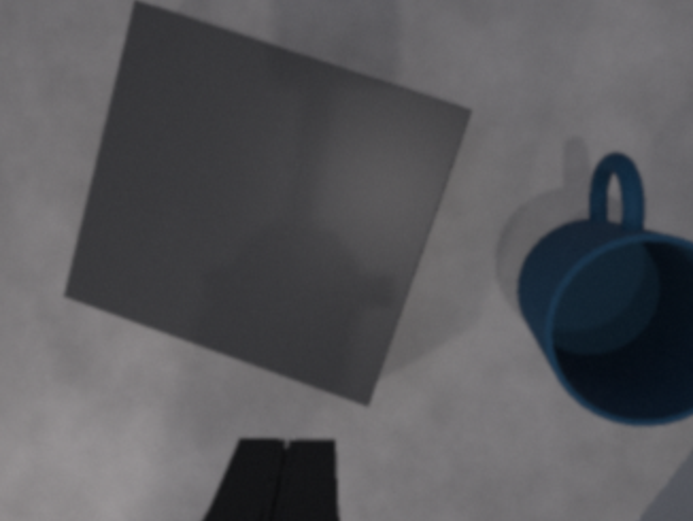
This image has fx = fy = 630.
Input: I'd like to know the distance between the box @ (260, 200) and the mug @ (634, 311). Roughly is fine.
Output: The distance is about 23 centimeters.
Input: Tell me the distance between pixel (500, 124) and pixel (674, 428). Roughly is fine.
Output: Roughly 22 centimeters in a straight line.
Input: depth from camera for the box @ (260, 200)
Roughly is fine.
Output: About 36 centimeters from the camera.
